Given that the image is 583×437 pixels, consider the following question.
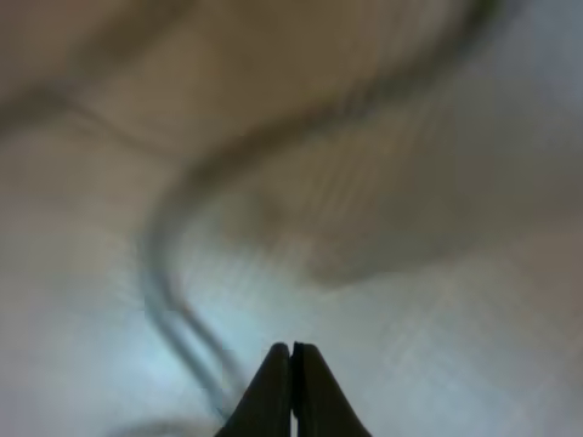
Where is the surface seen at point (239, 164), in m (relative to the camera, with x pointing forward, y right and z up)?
(0.107, -0.014, 0.015)

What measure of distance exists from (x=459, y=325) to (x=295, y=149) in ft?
0.236

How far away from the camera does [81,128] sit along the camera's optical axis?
0.106 m

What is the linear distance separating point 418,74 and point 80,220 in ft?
0.331

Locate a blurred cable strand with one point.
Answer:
(165, 279)

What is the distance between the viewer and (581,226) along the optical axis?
106 millimetres

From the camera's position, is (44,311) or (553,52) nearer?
(553,52)

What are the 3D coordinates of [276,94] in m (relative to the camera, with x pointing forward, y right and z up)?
(0.101, -0.004, 0.032)

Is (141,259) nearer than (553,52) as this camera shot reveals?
No

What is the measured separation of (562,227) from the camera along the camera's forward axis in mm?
107

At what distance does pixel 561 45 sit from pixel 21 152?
143 millimetres

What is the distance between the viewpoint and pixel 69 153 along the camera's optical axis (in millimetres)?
108

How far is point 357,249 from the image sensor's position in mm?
112

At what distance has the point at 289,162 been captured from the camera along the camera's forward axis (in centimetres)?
10.6

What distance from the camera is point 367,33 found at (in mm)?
95

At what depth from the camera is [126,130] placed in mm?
105

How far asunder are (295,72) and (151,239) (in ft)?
0.204
